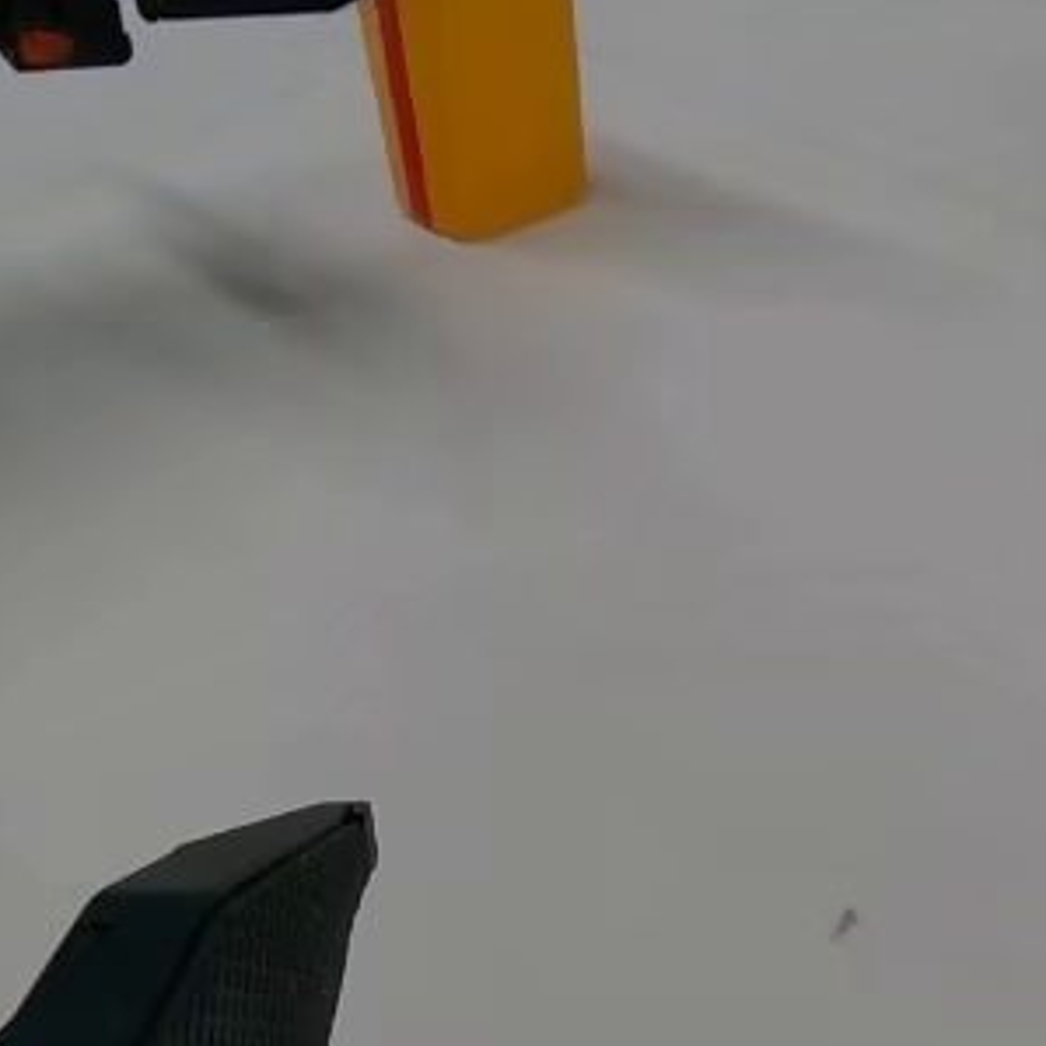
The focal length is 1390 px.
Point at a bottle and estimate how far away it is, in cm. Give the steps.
Pixel: (474, 40)
Endpoints: (368, 61), (574, 46)
Span in pixels = √((574 − 368)² + (61 − 46)²) = 207 px
Actual span ≈ 5.9 cm
Distance from the camera = focal length × actual span ÷ span in pixels = 1390 × 5.9 ÷ 207 = 39.6 cm
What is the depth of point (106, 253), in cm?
41.8
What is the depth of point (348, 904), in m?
0.100
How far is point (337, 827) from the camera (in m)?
0.098
